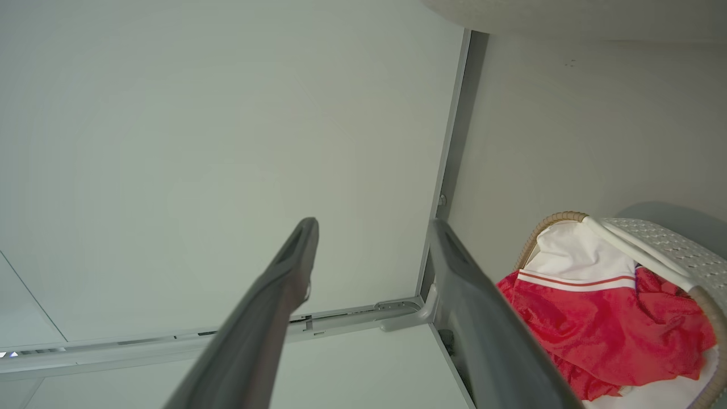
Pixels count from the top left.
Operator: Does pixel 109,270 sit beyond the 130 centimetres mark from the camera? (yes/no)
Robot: No.
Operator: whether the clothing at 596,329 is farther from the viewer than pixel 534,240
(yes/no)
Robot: No.
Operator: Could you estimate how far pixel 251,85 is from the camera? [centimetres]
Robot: Around 60.8 centimetres.
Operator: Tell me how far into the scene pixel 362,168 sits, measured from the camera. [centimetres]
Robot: Around 75.2 centimetres.
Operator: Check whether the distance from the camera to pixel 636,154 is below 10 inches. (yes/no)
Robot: No.
